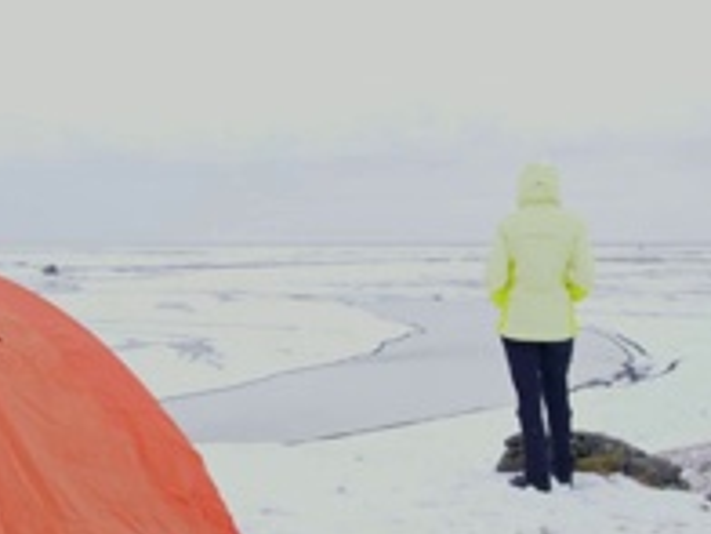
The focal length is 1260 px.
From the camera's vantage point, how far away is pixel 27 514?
6.70m

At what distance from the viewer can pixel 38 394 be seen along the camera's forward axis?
7.42 meters

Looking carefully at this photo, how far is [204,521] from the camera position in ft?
26.2

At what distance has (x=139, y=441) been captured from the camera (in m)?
7.91

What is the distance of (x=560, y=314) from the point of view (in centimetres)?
992

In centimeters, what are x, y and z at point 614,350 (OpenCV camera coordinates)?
(530, 174, 2639)

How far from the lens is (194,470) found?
8.10 metres

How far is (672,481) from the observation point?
36.4ft

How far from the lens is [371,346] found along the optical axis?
91.7 ft

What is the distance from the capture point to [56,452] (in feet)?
23.7
